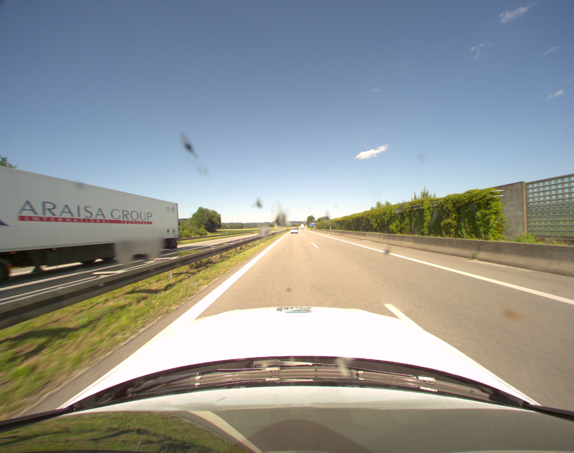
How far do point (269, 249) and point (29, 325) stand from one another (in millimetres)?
13004

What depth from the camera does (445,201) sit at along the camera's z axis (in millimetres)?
13681

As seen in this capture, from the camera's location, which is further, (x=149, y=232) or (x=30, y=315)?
(x=149, y=232)

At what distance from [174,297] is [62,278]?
24.8 ft

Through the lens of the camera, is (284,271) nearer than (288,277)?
No

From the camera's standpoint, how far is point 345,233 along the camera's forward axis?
3500 cm

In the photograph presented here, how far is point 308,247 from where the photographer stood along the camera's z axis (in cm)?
1647

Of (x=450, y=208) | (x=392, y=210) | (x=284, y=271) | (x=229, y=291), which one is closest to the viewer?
(x=229, y=291)

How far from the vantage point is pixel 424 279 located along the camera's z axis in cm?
619

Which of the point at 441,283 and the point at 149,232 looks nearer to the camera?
the point at 441,283

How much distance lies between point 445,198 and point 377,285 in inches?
450

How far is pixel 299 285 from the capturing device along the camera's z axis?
235 inches

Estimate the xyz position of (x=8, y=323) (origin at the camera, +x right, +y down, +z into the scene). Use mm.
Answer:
(-3330, 1145, 2534)

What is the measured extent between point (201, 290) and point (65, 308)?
264 cm

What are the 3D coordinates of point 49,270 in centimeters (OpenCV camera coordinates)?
(-955, 177, 850)

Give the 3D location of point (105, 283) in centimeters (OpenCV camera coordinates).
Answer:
(-384, 118, 445)

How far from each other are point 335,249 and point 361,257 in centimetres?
394

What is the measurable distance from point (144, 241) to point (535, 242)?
19866 millimetres

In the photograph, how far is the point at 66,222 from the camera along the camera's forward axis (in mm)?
9208

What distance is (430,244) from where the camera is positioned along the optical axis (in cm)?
1292

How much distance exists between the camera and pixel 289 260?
10059 millimetres

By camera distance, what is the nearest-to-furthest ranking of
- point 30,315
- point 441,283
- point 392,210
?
point 30,315 → point 441,283 → point 392,210

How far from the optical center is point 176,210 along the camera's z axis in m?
17.9
